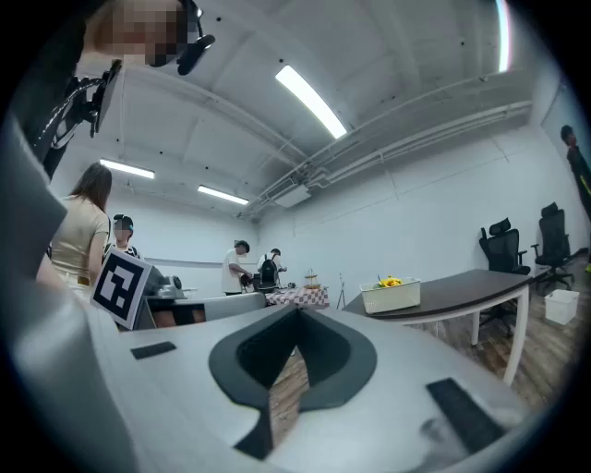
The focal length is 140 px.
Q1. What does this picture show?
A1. A fisheye view of a white-walled room with several people, tables, black office chairs and a light-coloured container holding yellow items, seen past a grey device in the foreground.

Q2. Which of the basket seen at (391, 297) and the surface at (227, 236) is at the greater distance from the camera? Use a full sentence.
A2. Of the basket seen at (391, 297) and the surface at (227, 236), the camera is farther from the surface at (227, 236).

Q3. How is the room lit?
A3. By bright ceiling strip lights

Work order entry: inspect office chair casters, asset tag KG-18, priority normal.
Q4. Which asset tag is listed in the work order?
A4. KG-18

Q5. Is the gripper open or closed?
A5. I can't tell for sure, because the dark shape in the foreground has a gap in it but its jaws aren't clearly visible.

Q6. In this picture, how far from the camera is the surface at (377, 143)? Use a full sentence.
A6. The surface at (377, 143) appears at a camera distance of 2.21 m.

